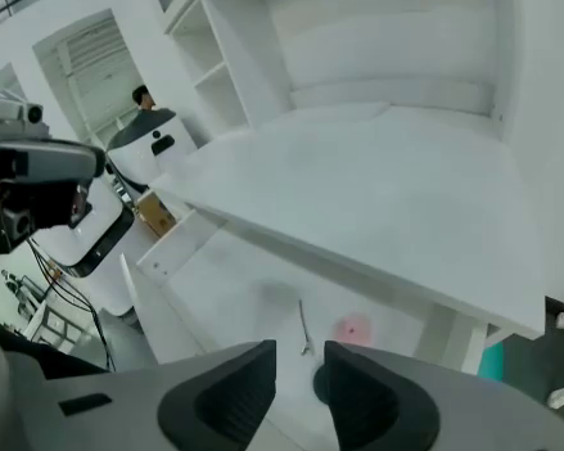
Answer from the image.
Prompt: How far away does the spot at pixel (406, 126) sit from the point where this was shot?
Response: 348 mm

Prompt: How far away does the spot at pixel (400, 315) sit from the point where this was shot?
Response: 215 mm

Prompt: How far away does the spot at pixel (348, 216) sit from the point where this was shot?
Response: 200 mm

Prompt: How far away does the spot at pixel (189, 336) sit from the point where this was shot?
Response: 282 mm

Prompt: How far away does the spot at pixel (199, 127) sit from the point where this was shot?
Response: 1320 mm

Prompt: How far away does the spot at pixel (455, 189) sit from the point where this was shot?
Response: 178 mm

